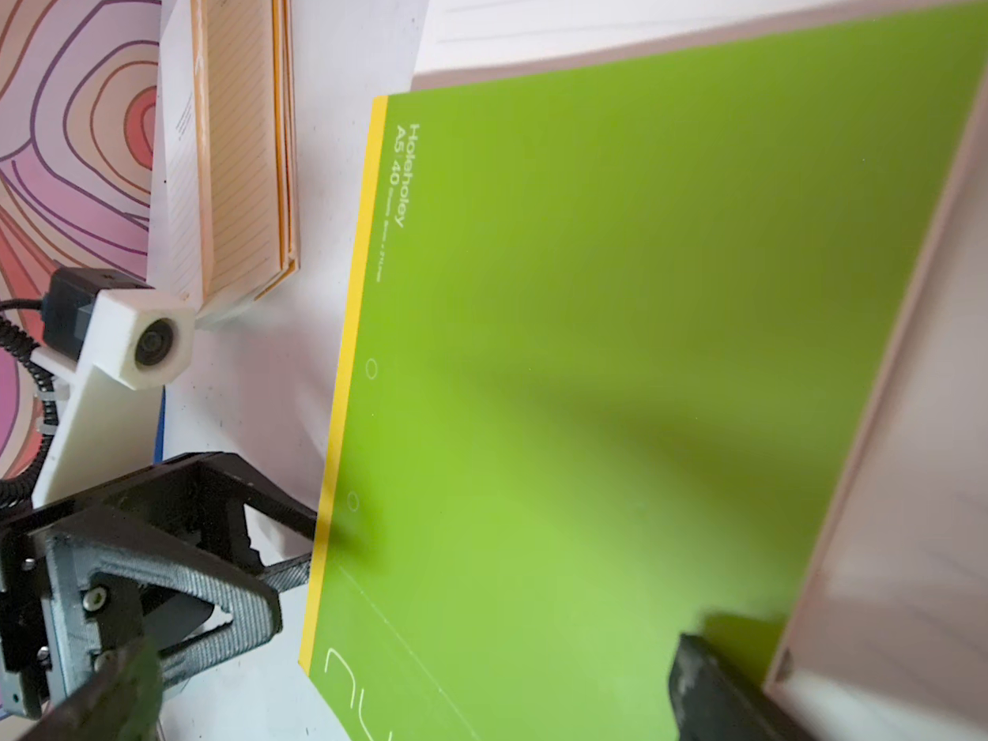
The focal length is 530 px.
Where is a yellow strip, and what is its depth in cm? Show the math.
Position in the image: (380, 105)
Edge pixels: (305, 670), (381, 97)
Span in pixels = √((381 - 305)² + (670 - 97)²) = 578 px
Real span ≈ 22.6 cm
Depth = focal length × real span / span in pixels = 530 × 22.6 / 578 = 20.7 cm
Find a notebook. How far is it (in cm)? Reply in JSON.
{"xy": [228, 115], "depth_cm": 32.1}
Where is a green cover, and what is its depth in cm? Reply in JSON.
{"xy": [644, 234], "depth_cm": 11.2}
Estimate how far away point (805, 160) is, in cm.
9.0
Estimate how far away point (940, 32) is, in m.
0.077
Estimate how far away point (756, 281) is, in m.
0.096
